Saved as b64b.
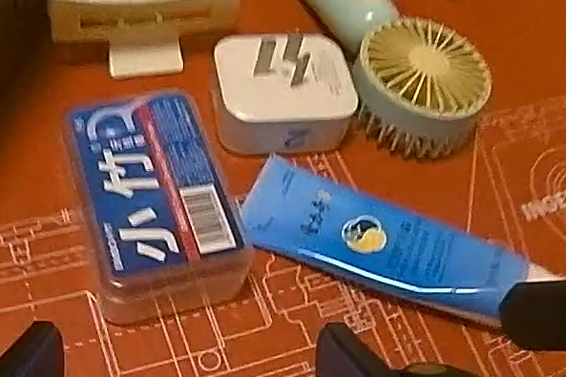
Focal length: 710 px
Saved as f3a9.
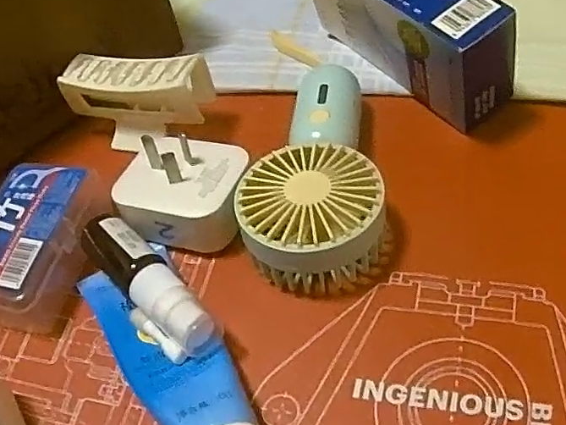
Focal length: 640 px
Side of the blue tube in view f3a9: left.
